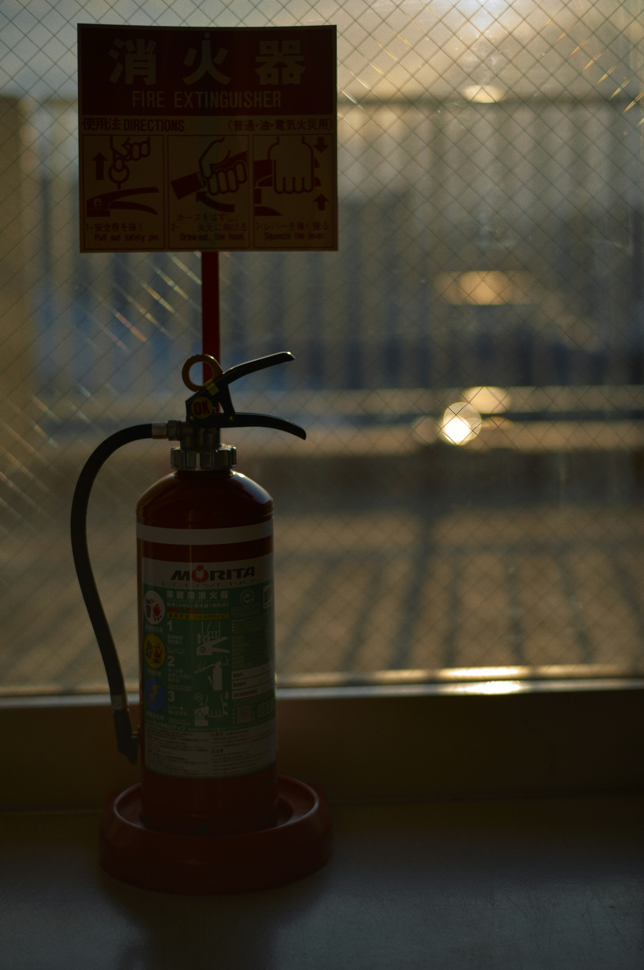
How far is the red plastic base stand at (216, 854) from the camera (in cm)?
201.2
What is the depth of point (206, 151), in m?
2.12
